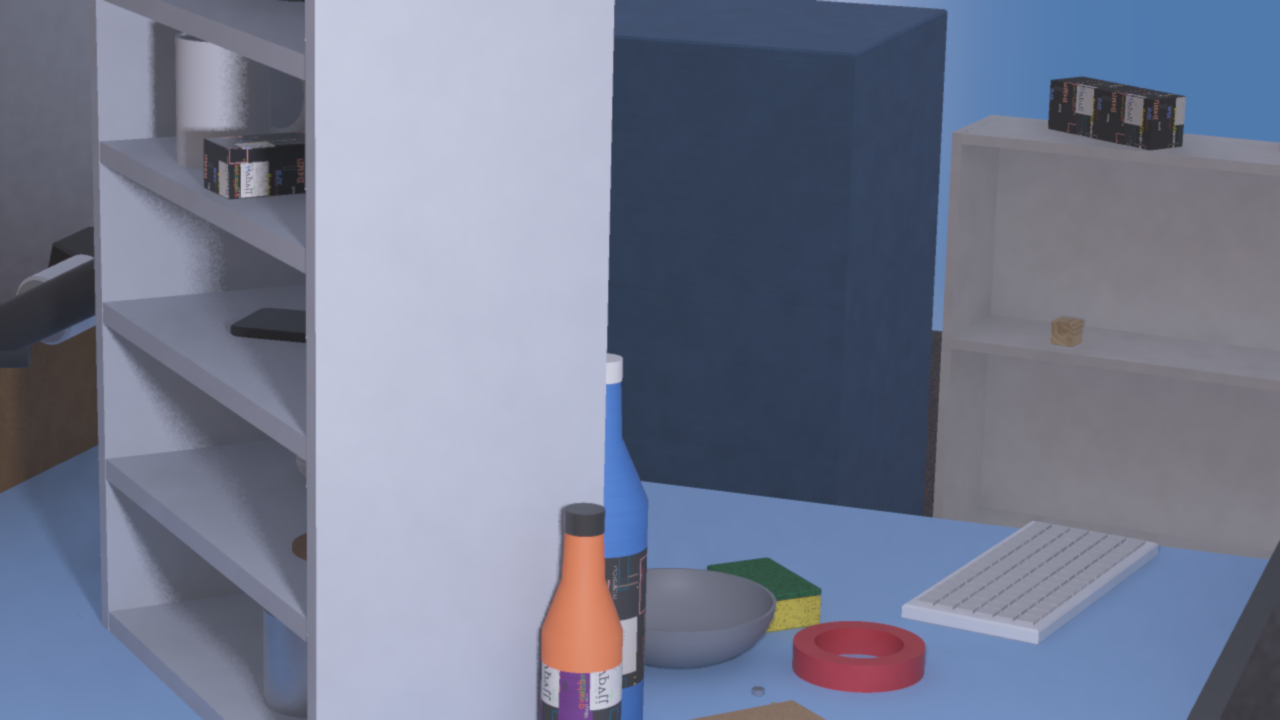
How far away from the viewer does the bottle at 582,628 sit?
The depth is 2.20 m.

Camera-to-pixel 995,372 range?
Looks like 4.55 m.

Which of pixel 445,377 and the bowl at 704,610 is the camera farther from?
Farther: the bowl at 704,610

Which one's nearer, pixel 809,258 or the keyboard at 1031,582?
It looks like the keyboard at 1031,582 is nearer.

